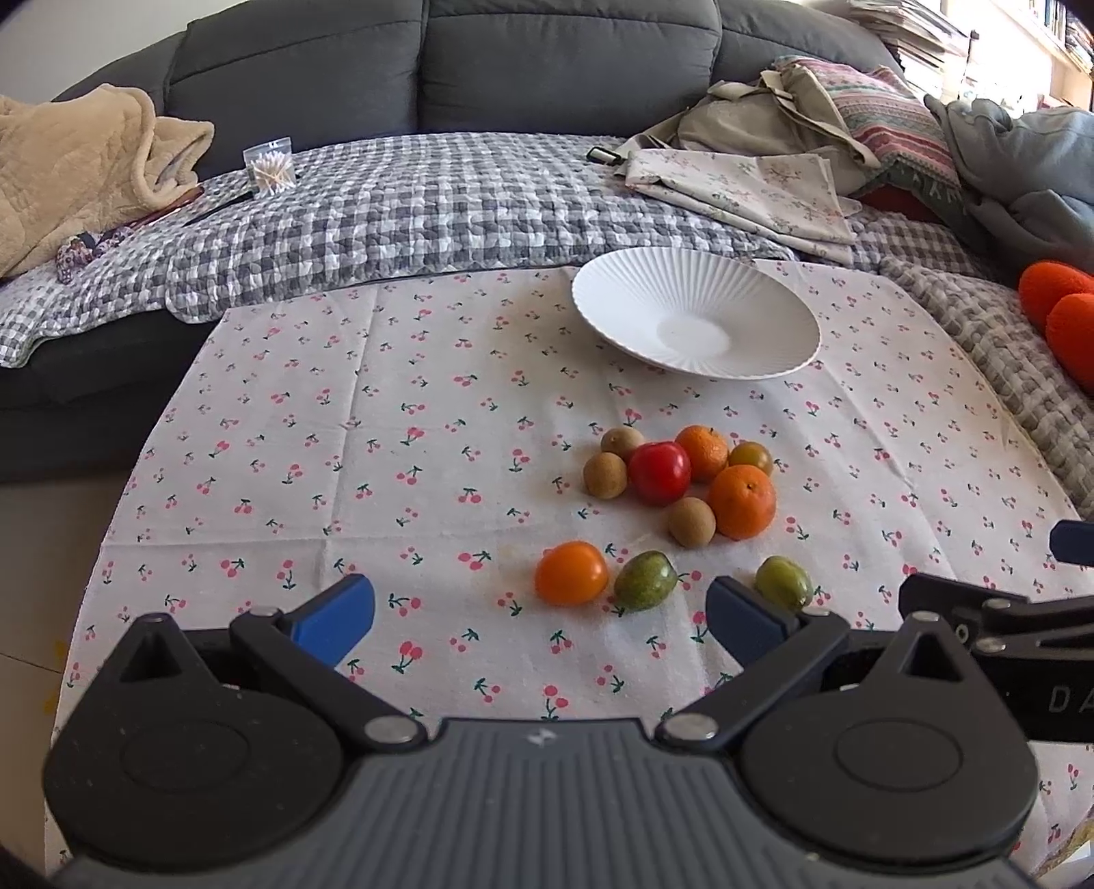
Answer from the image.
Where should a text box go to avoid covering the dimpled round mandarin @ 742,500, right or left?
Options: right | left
left
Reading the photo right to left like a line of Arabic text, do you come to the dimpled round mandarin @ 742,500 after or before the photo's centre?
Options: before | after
before
